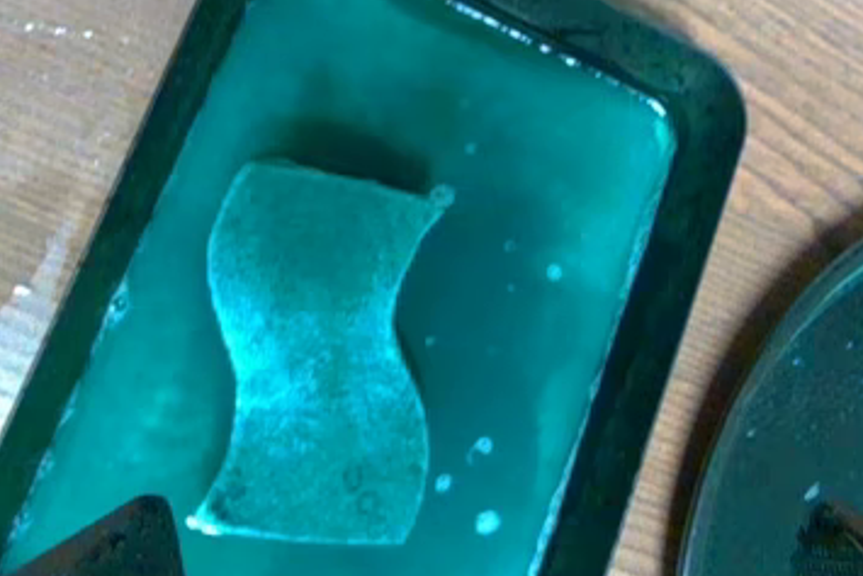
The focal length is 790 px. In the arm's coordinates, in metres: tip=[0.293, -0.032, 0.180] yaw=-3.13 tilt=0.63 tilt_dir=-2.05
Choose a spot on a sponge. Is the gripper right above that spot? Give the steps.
Sponge: pixel (314, 385)
Going straight down, the gripper lands at: (319, 413)
Gap right in the image ≈ -0.002 m
Gap up in the image ≈ 0.008 m
Image right, in the arm's axes = (cos(yaw), sin(yaw)) = (cos(-3.13), sin(-3.13)) = (-1.000, -0.012)
Image up, in the arm's axes = (-sin(yaw), cos(yaw)) = (0.012, -1.000)
Move = gap right × image right + gap up × image up = -0.002 × (-1.000, -0.012) + 0.008 × (0.012, -1.000) = (0.002, -0.008) m
Goal = tip + move = (0.293, -0.032) + (0.002, -0.008) = (0.295, -0.040) m
Length of the move = √(0.002² + (-0.008)²) = 0.008 m
Lined up (within 0.02 m)? 0.008 < 0.02, so yes
